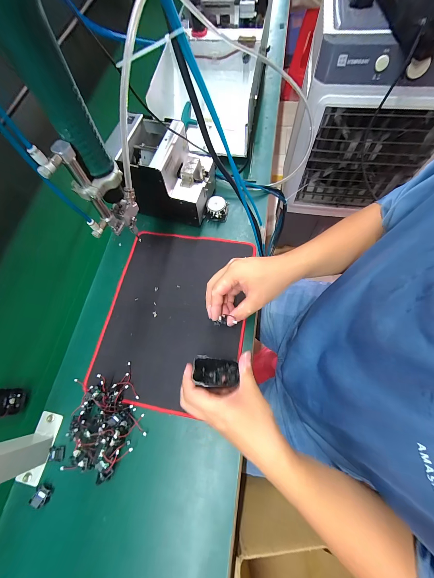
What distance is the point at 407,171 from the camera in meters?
0.707

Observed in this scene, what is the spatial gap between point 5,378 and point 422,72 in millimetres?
1069

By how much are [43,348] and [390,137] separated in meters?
1.035

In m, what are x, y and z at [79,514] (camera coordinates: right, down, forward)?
(-0.203, 0.334, 0.337)

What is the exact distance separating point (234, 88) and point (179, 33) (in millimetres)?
509

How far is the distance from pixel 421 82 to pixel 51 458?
1036 millimetres

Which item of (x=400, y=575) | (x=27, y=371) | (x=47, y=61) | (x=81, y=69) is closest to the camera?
(x=47, y=61)

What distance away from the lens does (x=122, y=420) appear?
0.367 m

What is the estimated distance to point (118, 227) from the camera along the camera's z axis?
318 millimetres

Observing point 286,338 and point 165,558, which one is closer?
point 165,558

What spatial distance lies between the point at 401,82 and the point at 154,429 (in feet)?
2.877

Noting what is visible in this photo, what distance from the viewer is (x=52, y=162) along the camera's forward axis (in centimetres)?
19.9

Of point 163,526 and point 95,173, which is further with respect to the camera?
point 163,526

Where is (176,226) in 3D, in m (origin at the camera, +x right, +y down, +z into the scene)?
(-0.091, -0.142, 0.516)

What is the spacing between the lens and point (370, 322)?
26.8 cm

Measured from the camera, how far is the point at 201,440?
37.1 centimetres

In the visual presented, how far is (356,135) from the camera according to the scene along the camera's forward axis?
0.647m

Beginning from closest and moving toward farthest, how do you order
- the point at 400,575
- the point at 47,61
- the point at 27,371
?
the point at 47,61 < the point at 400,575 < the point at 27,371

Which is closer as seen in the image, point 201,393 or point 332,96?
point 201,393

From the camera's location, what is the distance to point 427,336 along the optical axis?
0.643 feet

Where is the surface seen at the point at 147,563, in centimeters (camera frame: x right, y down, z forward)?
(-9.6, 38.2, 31.6)

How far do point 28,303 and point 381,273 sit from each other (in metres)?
0.646

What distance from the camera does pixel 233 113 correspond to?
2.151 feet
